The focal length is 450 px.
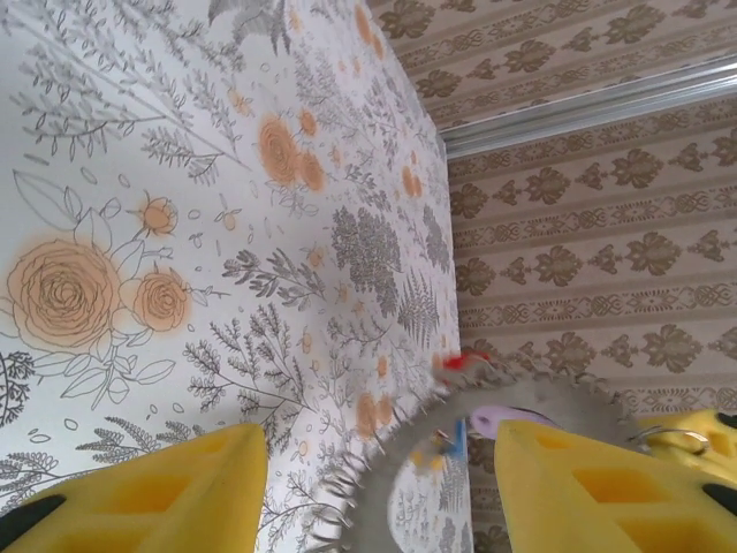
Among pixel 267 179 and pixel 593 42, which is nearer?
pixel 267 179

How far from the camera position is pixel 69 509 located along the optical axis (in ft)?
0.202

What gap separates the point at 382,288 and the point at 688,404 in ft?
1.587

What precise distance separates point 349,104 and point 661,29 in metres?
0.490

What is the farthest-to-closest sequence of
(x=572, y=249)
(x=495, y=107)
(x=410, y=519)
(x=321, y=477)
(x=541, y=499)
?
(x=495, y=107) > (x=572, y=249) > (x=410, y=519) > (x=321, y=477) > (x=541, y=499)

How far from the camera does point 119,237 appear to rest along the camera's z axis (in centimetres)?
18.5

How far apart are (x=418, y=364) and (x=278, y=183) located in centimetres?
29.3

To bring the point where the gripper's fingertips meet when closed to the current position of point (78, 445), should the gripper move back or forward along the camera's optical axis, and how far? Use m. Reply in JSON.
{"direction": "forward", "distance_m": 0.066}

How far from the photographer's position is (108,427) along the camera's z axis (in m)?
0.170

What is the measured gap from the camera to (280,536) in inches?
9.97

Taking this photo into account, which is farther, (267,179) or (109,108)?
(267,179)

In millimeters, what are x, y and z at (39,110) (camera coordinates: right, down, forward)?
(-121, -61, 162)

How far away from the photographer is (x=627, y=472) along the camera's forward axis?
7.0cm

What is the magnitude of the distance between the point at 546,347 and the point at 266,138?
22.43 inches

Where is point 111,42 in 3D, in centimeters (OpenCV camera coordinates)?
(-11.4, -10.2, 19.3)

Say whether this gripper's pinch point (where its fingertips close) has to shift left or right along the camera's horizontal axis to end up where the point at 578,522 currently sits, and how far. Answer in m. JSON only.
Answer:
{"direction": "right", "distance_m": 0.025}

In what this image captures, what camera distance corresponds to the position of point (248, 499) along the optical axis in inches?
3.18

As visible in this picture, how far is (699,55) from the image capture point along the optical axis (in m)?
0.659

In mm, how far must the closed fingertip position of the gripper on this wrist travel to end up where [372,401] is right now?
305

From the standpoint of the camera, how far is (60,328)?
15.9 cm

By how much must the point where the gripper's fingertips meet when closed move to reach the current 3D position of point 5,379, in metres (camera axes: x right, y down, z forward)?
(-0.119, -0.002, 0.048)

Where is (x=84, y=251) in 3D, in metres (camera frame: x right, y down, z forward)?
(-0.110, -0.010, 0.171)

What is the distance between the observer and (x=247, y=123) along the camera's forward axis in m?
0.275

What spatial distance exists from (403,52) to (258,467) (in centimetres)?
65.9

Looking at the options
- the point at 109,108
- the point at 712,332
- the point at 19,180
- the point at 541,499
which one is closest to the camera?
the point at 541,499

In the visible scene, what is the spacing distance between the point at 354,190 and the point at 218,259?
19.7 cm

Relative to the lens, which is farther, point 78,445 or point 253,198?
point 253,198
